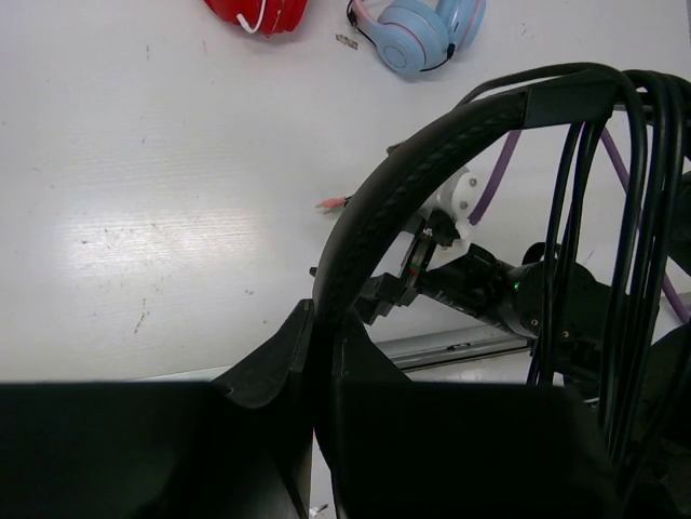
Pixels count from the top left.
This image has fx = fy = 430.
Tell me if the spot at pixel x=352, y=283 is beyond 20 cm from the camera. no
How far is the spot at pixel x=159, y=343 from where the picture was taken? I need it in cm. 48.5 cm
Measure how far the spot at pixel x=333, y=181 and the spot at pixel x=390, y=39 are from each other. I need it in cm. 17.6 cm
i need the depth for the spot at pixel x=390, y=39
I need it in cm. 49.1 cm
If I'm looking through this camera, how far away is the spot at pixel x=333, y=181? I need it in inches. 20.9 in
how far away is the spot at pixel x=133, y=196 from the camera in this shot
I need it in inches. 18.9 in
